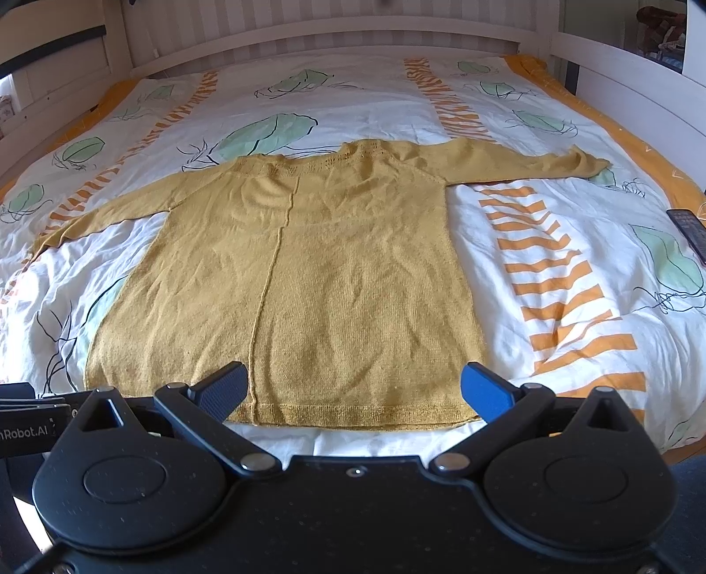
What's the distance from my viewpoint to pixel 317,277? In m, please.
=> ~0.29 meters
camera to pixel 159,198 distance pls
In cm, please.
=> ~48 centimeters
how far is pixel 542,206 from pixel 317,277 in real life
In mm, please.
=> ~309 millimeters
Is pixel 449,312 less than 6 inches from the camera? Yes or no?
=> no
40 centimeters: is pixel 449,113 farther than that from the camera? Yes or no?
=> yes
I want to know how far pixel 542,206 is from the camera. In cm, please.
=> ~38 centimeters
